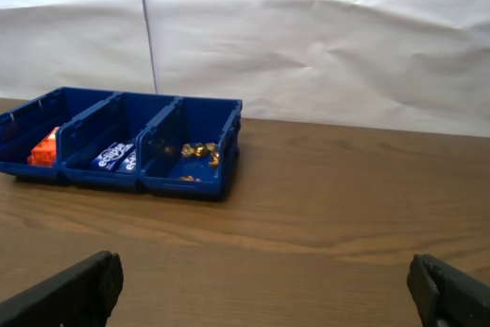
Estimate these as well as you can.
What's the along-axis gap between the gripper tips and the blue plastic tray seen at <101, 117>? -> 332 mm.
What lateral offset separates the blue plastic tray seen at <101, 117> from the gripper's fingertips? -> 241 mm left.
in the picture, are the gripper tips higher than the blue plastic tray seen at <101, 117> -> No.
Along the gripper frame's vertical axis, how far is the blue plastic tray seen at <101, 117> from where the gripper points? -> 79 mm down.
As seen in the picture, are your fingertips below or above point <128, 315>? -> Above.
